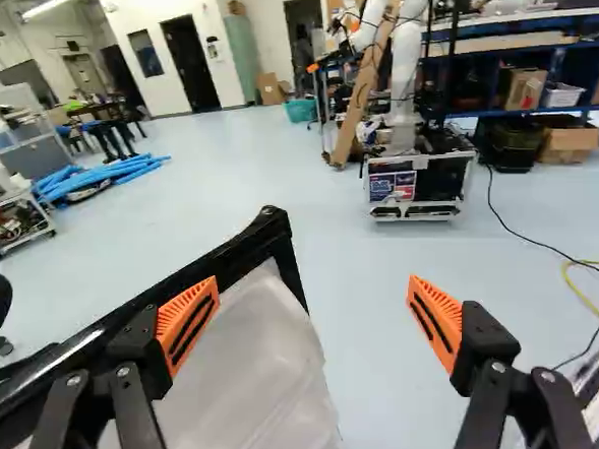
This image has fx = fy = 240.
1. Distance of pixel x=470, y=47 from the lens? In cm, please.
165.2
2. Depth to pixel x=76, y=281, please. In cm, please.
155.9
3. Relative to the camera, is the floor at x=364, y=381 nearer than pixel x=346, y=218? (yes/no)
Yes.
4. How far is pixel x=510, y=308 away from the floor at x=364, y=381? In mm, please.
692
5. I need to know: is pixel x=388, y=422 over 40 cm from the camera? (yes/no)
Yes.
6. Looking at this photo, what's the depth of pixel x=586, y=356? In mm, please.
742
